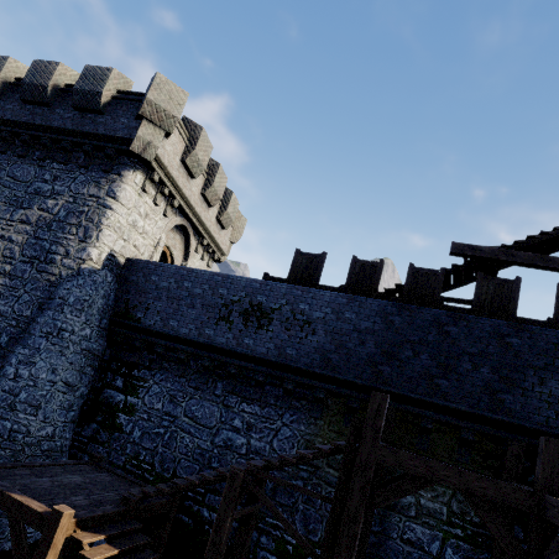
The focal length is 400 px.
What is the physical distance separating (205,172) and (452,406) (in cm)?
1529

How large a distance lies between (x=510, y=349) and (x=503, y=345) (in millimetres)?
165

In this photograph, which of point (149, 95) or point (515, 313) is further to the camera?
point (149, 95)

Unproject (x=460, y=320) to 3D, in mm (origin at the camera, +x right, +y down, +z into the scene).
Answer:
(4992, 1178, 10917)

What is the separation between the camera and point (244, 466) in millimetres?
8732

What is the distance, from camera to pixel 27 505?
7388 millimetres

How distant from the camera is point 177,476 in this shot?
40.0ft

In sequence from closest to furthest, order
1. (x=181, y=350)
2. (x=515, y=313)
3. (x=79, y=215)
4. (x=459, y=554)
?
(x=459, y=554), (x=515, y=313), (x=181, y=350), (x=79, y=215)

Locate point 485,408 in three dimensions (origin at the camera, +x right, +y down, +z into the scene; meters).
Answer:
(5.22, 3.31, 9.91)

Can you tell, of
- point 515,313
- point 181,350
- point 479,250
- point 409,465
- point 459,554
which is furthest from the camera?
point 181,350

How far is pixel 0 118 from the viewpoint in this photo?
16392mm

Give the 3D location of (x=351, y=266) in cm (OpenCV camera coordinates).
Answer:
(246, -40, 1356)

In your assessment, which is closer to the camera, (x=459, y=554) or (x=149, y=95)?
(x=459, y=554)

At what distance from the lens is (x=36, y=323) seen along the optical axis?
13289 mm

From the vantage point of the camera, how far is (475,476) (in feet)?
22.6

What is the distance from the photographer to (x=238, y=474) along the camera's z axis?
8364 mm

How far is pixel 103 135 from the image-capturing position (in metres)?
15.3

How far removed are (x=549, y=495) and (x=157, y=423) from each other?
1099 cm

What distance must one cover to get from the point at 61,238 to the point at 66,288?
2.17 m

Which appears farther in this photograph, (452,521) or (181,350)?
(181,350)

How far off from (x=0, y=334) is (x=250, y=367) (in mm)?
8914

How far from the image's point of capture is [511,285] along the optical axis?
11.8 meters

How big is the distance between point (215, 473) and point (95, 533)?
106 inches
